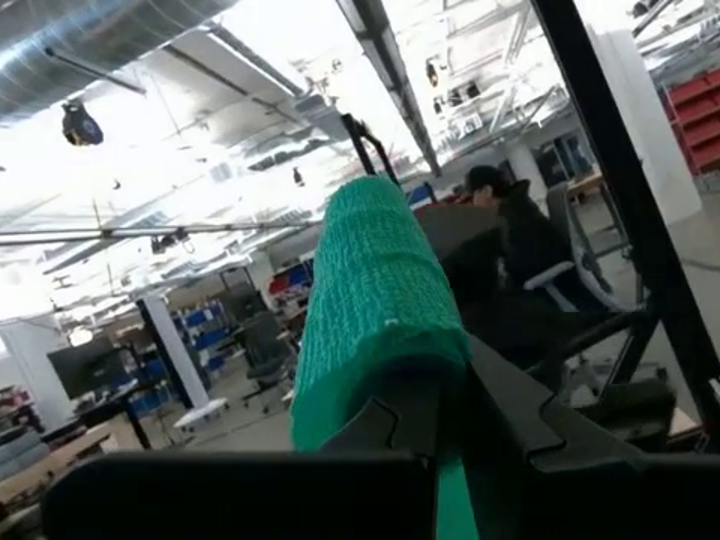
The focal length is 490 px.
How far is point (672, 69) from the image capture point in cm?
487.5

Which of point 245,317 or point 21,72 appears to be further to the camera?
point 245,317

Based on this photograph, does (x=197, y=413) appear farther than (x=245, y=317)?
No

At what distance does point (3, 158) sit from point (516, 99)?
14.998ft

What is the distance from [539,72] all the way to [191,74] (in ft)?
11.452

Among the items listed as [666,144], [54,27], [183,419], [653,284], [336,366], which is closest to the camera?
[336,366]

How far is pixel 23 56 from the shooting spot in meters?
2.521

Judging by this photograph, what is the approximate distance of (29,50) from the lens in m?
2.503

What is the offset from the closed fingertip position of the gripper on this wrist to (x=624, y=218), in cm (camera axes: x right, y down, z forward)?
(29.6, -8.2, 44.4)

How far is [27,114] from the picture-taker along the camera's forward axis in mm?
2884

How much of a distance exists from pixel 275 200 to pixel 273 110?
36.76 inches

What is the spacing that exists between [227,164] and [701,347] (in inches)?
206.08

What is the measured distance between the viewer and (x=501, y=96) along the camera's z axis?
5167 millimetres

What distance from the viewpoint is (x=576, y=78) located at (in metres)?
0.547

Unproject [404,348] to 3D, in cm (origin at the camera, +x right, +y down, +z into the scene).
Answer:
(0.8, 1.4, 8.6)

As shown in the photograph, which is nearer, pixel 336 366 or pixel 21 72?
pixel 336 366

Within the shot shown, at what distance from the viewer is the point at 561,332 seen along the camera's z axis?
0.255m

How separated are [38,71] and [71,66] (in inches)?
6.06

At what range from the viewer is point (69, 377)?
3.832m

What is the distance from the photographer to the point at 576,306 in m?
2.284

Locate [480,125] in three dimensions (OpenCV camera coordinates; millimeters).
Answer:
(1327, -1583, 5222)

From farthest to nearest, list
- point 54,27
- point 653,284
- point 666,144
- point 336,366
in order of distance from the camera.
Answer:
point 666,144 > point 54,27 > point 653,284 > point 336,366

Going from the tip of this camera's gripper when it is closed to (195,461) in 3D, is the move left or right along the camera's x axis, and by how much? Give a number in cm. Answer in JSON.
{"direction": "left", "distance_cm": 3.2}

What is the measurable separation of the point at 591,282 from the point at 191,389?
2872 mm

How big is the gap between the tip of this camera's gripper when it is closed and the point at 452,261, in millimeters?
177

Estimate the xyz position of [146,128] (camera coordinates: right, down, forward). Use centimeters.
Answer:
(-183.0, -122.3, 436.8)

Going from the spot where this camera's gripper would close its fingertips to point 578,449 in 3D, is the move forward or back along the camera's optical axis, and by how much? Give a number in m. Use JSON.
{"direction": "back", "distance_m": 0.052}
